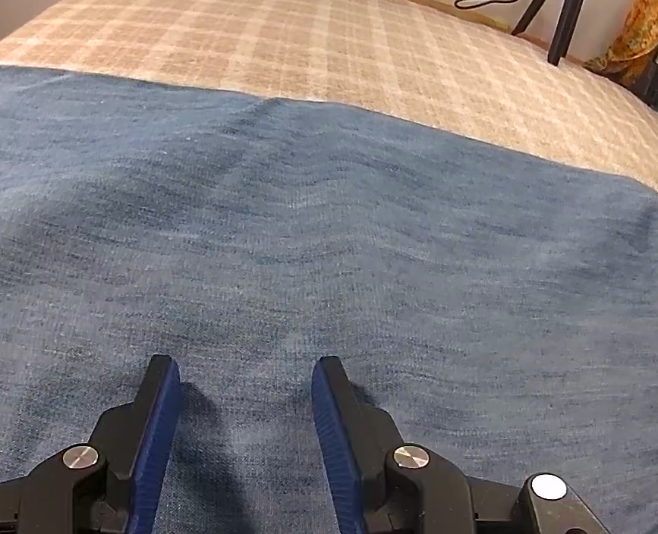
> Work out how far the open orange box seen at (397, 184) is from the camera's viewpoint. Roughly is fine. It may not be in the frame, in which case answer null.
null
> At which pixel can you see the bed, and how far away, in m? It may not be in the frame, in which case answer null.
(294, 34), 0.31 meters
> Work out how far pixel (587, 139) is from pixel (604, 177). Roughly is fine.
0.08 meters
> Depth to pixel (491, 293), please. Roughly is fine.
0.17 meters
